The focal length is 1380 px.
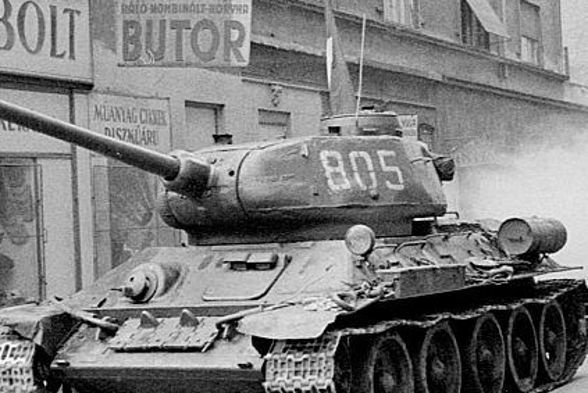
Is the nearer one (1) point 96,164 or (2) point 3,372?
(2) point 3,372

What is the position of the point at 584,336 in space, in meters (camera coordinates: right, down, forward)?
(2.71, 1.31, 12.72)

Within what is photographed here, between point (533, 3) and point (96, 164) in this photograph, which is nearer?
point (96, 164)

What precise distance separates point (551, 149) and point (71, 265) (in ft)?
56.6

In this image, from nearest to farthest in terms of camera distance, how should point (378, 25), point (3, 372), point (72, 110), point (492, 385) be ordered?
point (3, 372)
point (492, 385)
point (72, 110)
point (378, 25)

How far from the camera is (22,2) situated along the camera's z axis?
14.8 meters

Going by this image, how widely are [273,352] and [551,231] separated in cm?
471

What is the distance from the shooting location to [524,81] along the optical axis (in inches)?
1150

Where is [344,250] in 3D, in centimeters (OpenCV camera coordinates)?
(34, 37, 942)

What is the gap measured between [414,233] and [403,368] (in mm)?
1873

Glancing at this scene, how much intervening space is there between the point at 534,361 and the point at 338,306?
3.71m

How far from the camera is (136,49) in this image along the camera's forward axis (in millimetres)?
15655

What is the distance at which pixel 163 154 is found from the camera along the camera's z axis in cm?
1001

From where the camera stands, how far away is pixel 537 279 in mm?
12146

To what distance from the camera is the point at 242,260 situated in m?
9.82

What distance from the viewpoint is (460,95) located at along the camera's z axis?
83.9ft

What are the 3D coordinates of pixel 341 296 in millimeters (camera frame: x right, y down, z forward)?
(297, 626, 8597)

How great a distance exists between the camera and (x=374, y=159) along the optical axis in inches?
417

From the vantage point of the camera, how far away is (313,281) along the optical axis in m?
9.21

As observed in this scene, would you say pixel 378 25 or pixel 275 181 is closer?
pixel 275 181

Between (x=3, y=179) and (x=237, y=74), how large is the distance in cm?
463

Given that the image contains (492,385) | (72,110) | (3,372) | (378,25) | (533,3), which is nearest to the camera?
(3,372)

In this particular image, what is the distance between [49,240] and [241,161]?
5.53m
